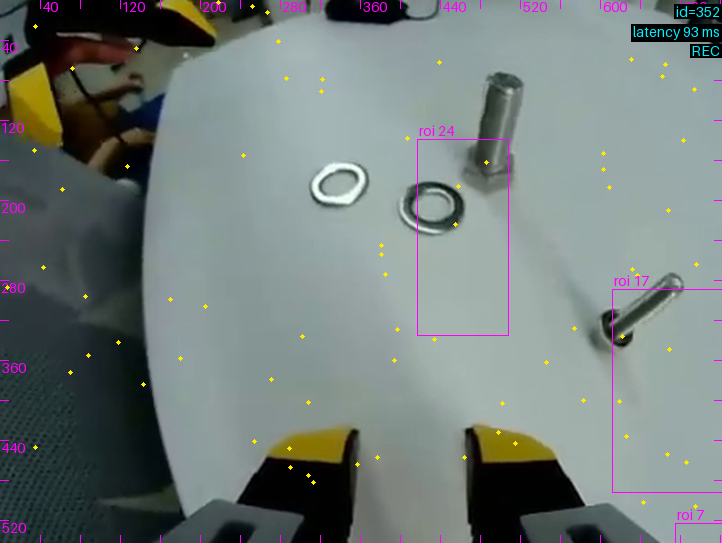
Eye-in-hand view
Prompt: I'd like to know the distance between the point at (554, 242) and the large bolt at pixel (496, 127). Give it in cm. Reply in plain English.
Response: Best guess: 6.9 cm.

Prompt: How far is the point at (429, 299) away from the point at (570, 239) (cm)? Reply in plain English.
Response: They're about 8.8 cm apart.

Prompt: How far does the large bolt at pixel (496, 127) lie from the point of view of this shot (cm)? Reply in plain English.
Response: It's 15.3 cm away.

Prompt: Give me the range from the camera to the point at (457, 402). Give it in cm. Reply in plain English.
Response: Roughly 13.6 cm from the viewpoint.

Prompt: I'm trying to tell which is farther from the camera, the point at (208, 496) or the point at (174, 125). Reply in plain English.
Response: The point at (174, 125) sits farther back.

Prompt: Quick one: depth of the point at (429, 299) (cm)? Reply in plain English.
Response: Close to 16.1 cm.

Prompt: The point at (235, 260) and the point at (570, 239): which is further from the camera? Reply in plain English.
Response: The point at (235, 260) is deeper.

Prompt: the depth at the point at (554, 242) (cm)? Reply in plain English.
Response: It's 16.4 cm away.

